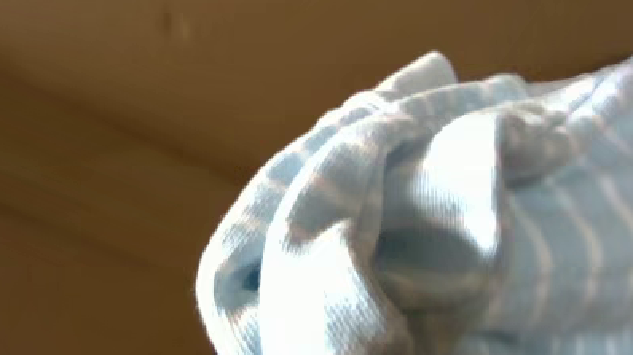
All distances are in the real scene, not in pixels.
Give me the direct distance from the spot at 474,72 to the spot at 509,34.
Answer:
The distance of the spot at 474,72 from the spot at 509,34 is about 3.5 cm.
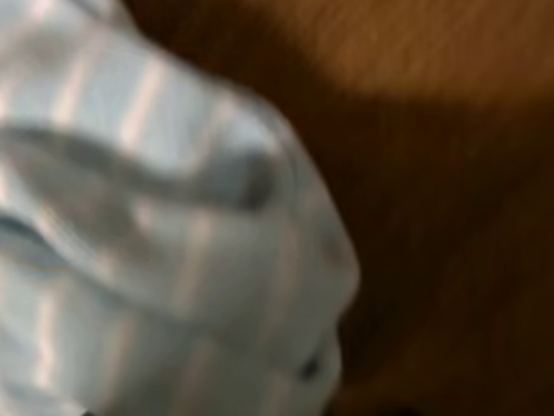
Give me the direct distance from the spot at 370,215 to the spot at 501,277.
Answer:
The distance of the spot at 370,215 from the spot at 501,277 is about 2.4 cm.
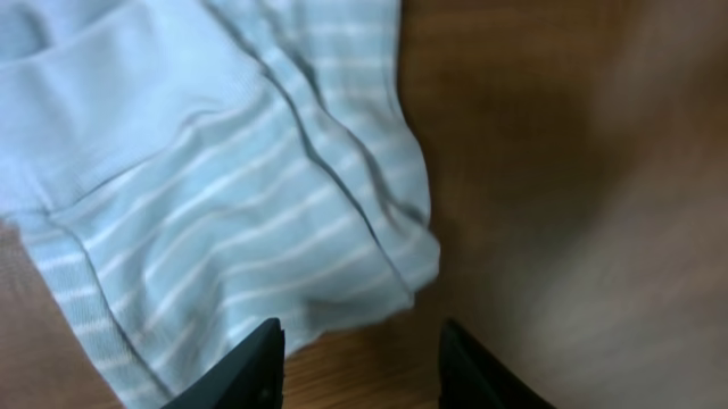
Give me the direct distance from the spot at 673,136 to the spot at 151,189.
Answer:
The distance of the spot at 673,136 from the spot at 151,189 is about 22.8 cm.
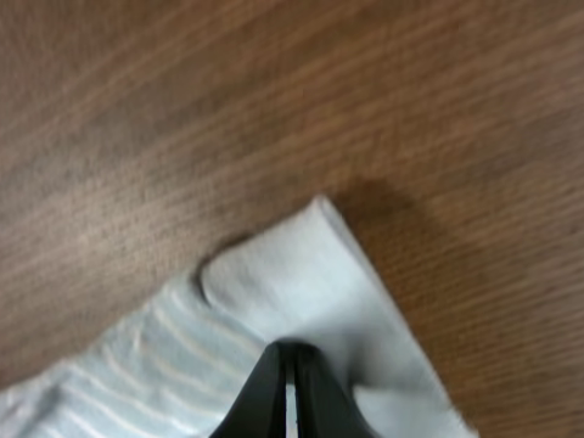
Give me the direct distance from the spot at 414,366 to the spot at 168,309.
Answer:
The distance of the spot at 414,366 from the spot at 168,309 is about 6.9 cm.
